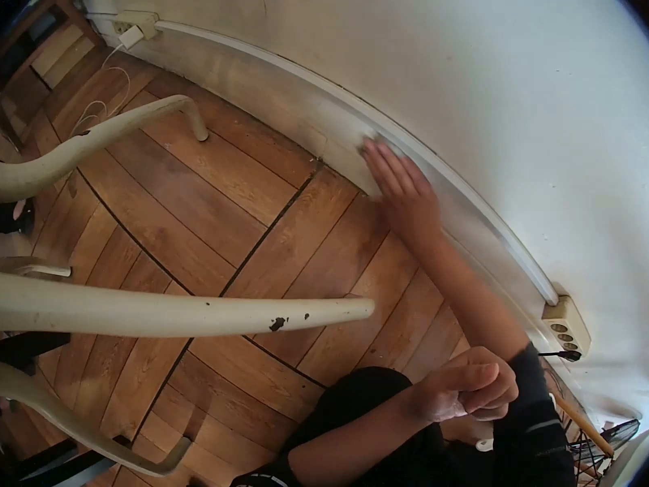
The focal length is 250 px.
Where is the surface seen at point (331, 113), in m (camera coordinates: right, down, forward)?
(0.009, -0.181, 0.316)

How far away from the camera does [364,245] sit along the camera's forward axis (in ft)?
1.38

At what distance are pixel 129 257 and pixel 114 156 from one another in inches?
8.89

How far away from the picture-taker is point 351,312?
0.730ft

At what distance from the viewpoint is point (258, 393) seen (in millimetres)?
344

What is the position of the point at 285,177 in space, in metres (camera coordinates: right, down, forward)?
(-0.068, -0.113, 0.418)

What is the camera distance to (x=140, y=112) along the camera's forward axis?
177mm

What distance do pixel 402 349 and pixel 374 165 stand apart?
30.6 cm

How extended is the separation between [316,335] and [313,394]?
106 mm

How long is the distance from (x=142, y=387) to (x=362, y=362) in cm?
40.5

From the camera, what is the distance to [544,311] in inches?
11.05

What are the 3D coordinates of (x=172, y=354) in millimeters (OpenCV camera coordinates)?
(-253, 183, 330)

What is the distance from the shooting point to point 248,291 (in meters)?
0.37

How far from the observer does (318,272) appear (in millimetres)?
399

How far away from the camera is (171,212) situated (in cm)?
37.3

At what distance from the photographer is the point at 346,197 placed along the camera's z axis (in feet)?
1.40

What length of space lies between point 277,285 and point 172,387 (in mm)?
268

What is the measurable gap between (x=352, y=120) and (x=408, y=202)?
135 millimetres
